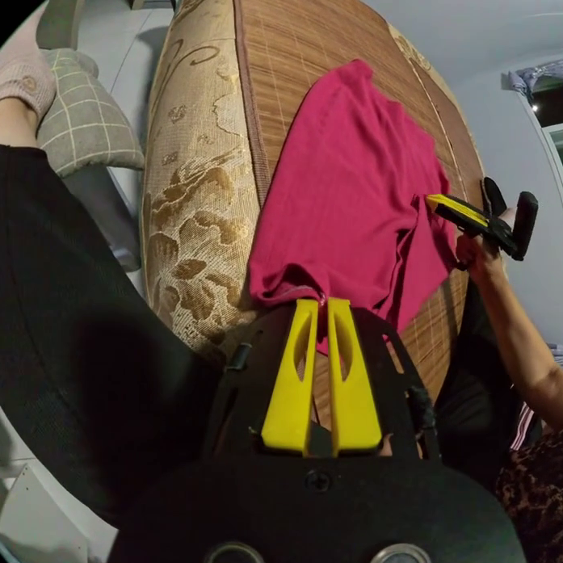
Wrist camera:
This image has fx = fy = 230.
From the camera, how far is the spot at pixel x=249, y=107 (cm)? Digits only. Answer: 33.5
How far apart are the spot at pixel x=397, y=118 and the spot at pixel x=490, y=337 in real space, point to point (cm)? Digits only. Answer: 86.4
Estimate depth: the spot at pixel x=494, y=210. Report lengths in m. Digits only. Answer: 1.202
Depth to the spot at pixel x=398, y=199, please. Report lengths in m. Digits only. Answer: 0.480
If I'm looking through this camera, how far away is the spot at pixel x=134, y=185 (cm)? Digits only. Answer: 72.1
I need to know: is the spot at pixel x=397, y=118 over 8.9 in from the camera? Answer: yes
